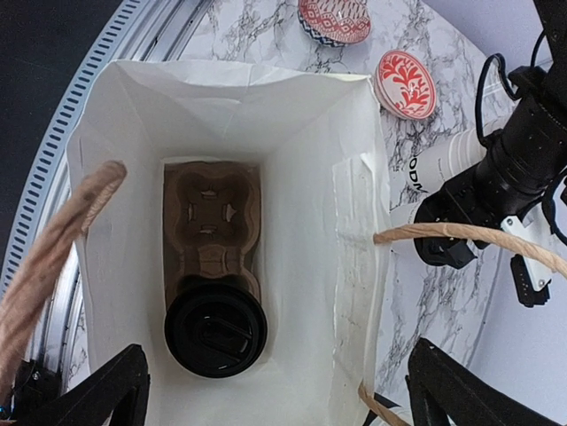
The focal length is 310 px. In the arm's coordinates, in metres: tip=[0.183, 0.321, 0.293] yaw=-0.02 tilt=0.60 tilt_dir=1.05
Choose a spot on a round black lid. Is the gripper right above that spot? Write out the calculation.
Round black lid: pixel (215, 321)
Where the gripper would land: (217, 286)
Gap right in the picture ≈ -0.002 m
Gap up in the picture ≈ -0.030 m
Picture right, in the arm's axes = (cos(yaw), sin(yaw)) = (cos(-0.02), sin(-0.02)) = (1.000, -0.020)
Picture up, in the arm's axes = (-sin(yaw), cos(yaw)) = (0.020, 1.000)
Move = gap right · picture right + gap up · picture up = -0.002 · (1.000, -0.020) + (-0.030) · (0.020, 1.000) = (-0.003, -0.030) m
Goal = tip + move = (0.183, 0.321) + (-0.003, -0.030) = (0.180, 0.291) m
Length of the move = √((-0.003)² + (-0.030)²) = 0.030 m
Lined up (within 0.02 m)? 0.030 ≥ 0.02, so no
